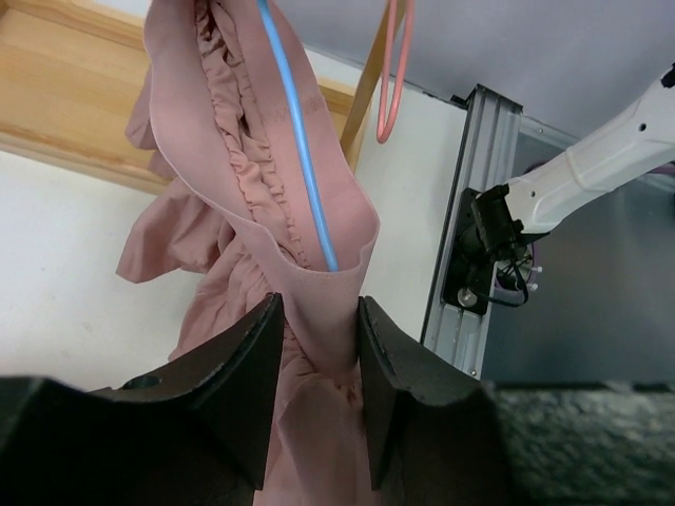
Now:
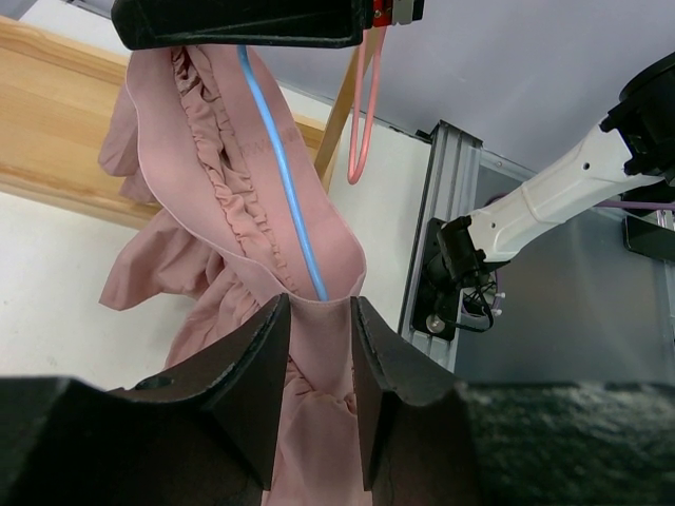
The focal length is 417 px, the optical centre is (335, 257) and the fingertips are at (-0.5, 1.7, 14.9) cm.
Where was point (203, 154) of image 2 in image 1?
[220, 118]
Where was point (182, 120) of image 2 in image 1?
[202, 82]
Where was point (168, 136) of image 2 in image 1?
[184, 96]
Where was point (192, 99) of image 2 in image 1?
[213, 62]
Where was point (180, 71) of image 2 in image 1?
[204, 32]
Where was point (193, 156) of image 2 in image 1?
[210, 120]
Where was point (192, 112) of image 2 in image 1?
[213, 75]
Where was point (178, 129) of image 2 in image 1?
[196, 90]
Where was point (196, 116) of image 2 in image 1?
[217, 79]
